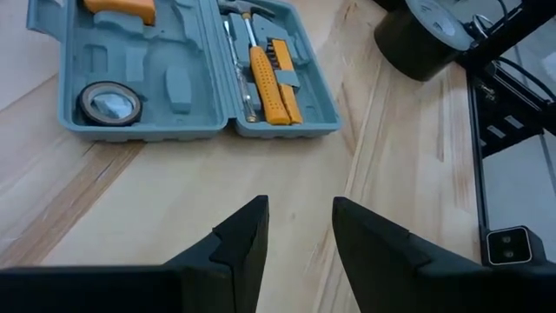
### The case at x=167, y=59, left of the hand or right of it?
Left

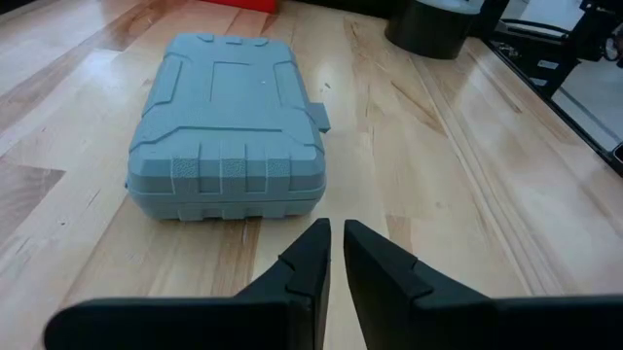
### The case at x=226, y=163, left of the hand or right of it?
Left

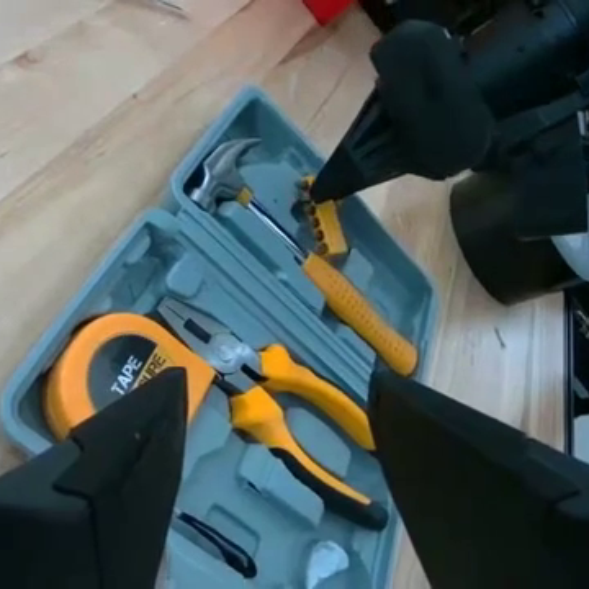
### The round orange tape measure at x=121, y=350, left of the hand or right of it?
Left

